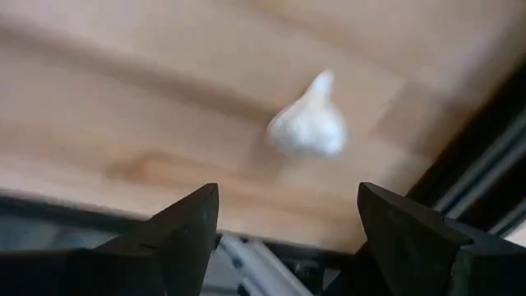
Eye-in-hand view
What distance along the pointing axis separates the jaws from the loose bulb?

0.6 inches

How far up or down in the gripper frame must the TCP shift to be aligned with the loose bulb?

1.0 inches up

